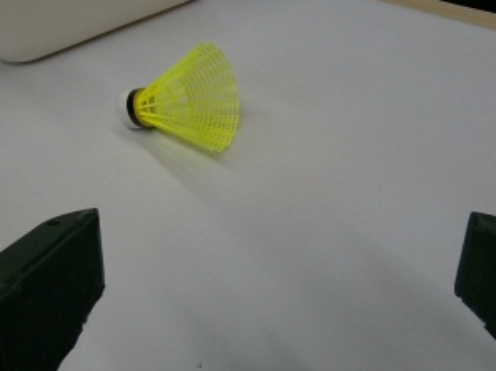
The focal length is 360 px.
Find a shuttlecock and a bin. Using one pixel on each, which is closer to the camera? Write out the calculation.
Shuttlecock: at (190, 97), depth ≈ 22.6 cm
Bin: at (57, 22), depth ≈ 32.9 cm
Depths: 22.6 < 32.9
Answer: shuttlecock
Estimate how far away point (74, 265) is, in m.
0.072
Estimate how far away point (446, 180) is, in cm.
21.0
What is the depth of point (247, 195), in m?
0.211
